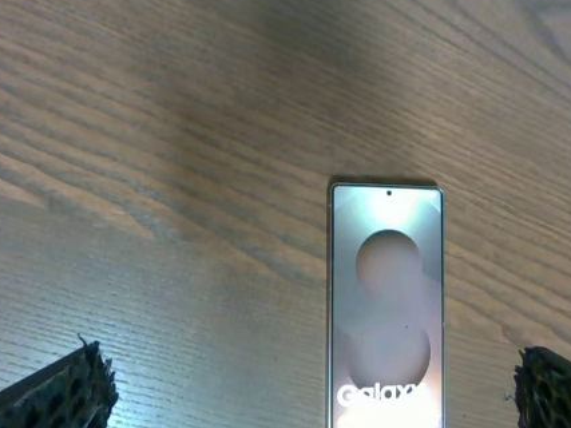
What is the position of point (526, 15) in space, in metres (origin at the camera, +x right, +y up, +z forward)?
(0.181, 0.149, 0.319)

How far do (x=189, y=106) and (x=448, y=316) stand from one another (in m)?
0.214

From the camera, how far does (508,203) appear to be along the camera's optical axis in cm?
30.3

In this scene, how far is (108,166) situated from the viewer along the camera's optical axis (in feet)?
0.802

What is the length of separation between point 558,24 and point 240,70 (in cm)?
25.2

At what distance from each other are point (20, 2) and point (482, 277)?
0.325 metres

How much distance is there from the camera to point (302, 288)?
26.4cm

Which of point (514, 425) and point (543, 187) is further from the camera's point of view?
point (543, 187)

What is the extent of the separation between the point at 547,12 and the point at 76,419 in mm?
393

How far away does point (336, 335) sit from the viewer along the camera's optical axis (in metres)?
0.264

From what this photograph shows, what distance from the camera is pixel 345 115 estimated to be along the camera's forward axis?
27.9 cm

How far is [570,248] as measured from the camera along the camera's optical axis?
1.026ft

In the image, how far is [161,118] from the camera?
0.830 ft

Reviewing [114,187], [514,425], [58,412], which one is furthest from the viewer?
[514,425]

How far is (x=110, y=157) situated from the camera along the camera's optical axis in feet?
0.804

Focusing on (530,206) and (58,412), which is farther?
(530,206)

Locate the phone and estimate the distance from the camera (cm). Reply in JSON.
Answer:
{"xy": [388, 313], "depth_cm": 27.5}

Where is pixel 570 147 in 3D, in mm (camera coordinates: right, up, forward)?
(217, 50, 320)
